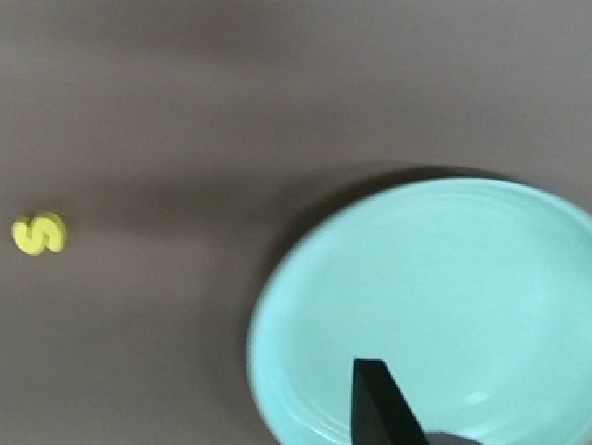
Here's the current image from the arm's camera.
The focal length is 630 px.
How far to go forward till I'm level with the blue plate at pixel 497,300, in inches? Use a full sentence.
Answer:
The forward distance from the fingertips along the approach axis to the blue plate at pixel 497,300 is 6.4 inches.
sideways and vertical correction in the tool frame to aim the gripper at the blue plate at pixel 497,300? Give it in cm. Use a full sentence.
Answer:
Aligning the claw with the blue plate at pixel 497,300 in the end effector's frame takes 16.2 centimeters to the right and 4.2 centimeters down.
